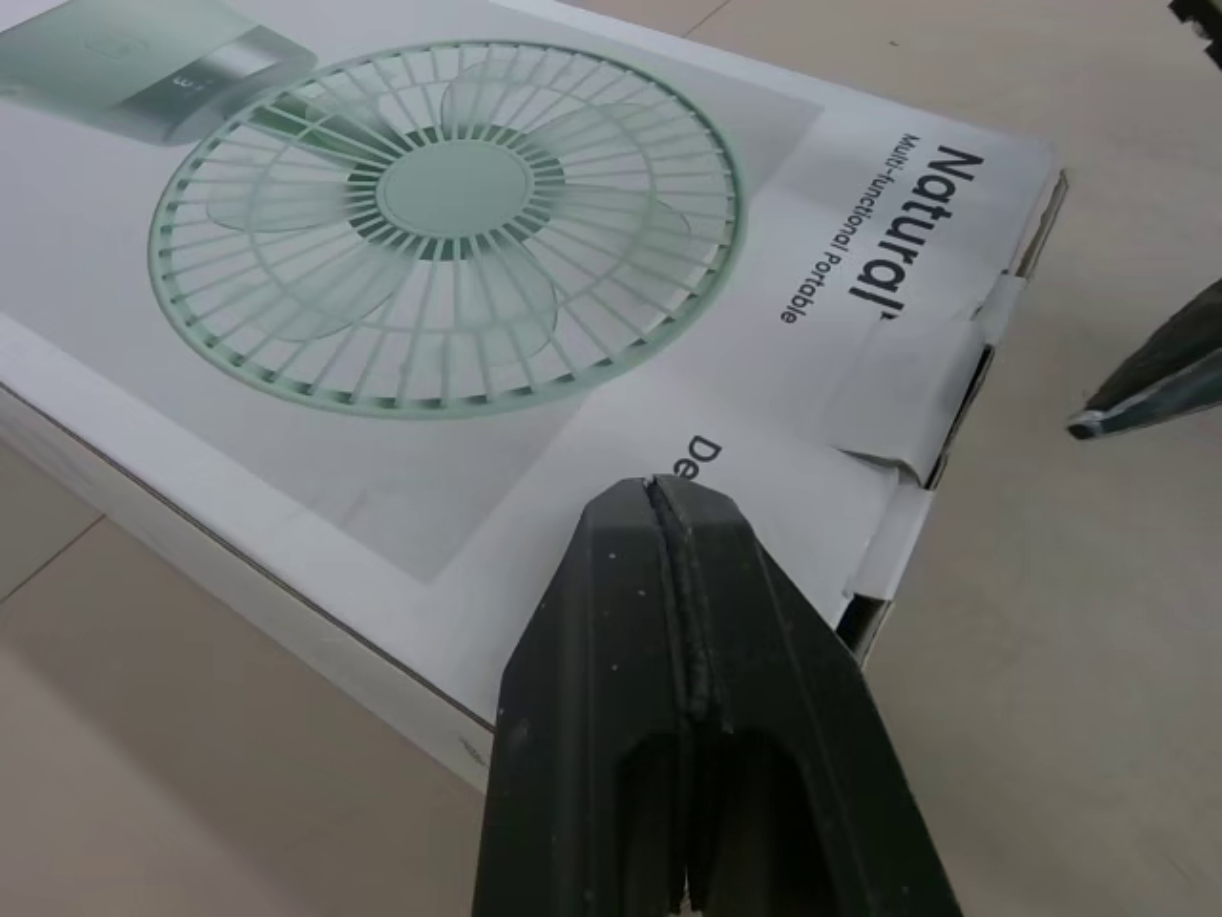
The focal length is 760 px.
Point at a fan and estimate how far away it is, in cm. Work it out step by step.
Pixel: (468, 228)
Endpoints: (150, 260), (741, 201)
Size in pixels = √((741 - 150)² + (260 - 201)²) = 594 px
Physical size ≈ 10.2 cm
Depth = focal length × physical size / size in pixels = 760 × 10.2 / 594 = 13.1 cm
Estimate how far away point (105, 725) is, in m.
0.161
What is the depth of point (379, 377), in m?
0.109
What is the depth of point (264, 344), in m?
0.113
